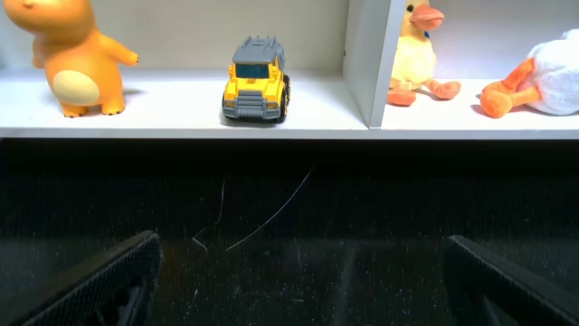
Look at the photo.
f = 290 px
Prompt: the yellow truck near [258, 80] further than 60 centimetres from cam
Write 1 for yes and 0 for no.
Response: 0

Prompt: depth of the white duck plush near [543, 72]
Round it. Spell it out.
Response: thirty centimetres

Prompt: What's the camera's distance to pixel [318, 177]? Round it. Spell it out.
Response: thirty-nine centimetres

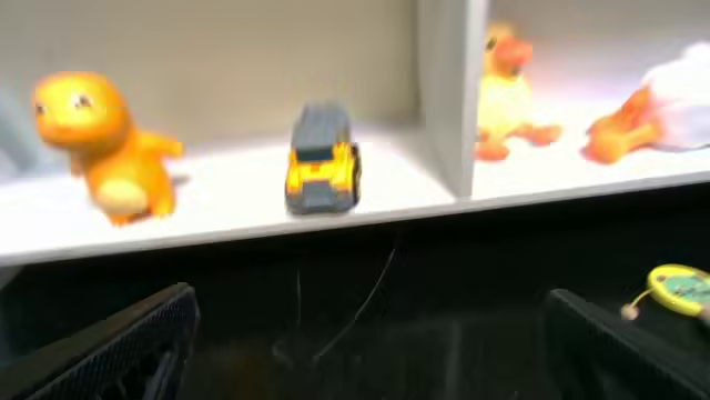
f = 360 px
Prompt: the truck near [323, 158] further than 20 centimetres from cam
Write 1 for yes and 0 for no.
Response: 1

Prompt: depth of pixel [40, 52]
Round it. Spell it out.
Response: forty-two centimetres

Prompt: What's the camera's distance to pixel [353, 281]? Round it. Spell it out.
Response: thirty-seven centimetres

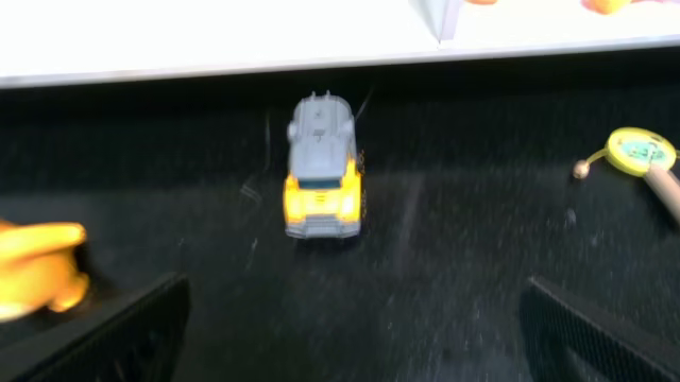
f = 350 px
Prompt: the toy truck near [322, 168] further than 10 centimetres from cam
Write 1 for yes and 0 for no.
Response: 1

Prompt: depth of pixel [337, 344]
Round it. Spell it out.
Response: twenty-four centimetres

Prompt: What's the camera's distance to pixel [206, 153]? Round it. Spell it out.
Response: thirty-five centimetres

